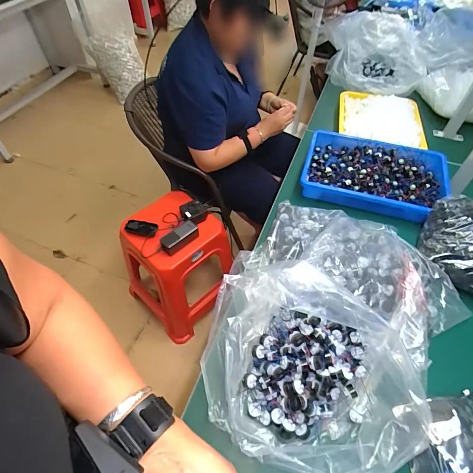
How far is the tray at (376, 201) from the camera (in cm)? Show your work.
Endpoints: (304, 162), (450, 191)
True size ≈ 40.4 cm
Apparent size = √((450 − 304)² + (191 − 162)²) = 149 px
Focal length ≈ 310 px
Depth = focal length × true size ÷ apparent size = 310 × 40.4 ÷ 149 = 84.1 cm
